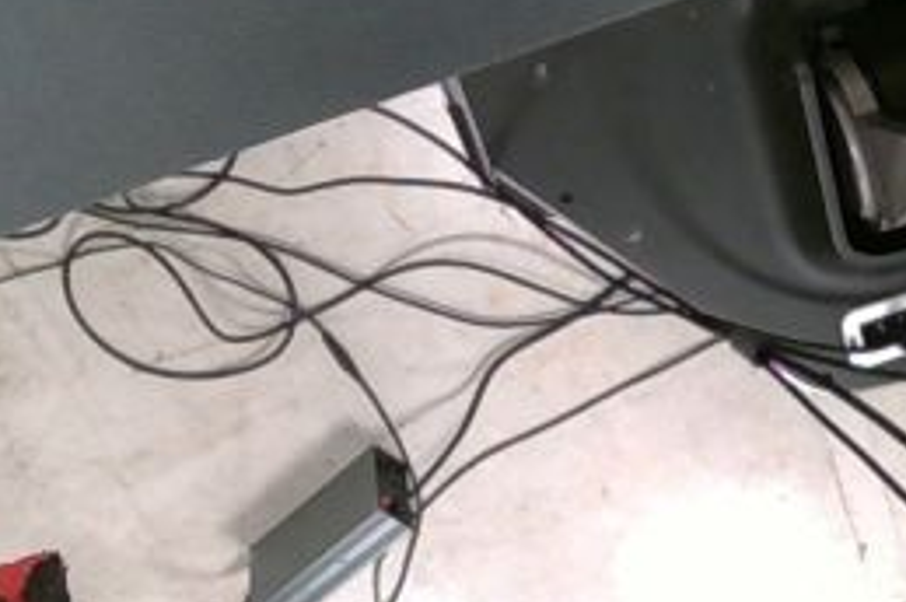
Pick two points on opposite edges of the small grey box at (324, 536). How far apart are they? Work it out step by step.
Real size ≈ 10.2 cm
Endpoints: (300, 508), (355, 572)
Apparent size = √((355 − 300)² + (572 − 508)²) = 84 px
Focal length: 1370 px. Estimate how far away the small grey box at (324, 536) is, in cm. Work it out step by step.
Distance from the camera = focal length × real size ÷ apparent size = 1370 × 10.2 ÷ 84 = 166.4 cm
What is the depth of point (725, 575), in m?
1.794
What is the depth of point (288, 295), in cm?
143.2
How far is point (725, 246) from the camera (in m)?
1.022
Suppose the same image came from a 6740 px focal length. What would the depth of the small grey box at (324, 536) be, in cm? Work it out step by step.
Distance from the camera = focal length × real size ÷ apparent size = 6740 × 10.2 ÷ 84 = 818.4 cm
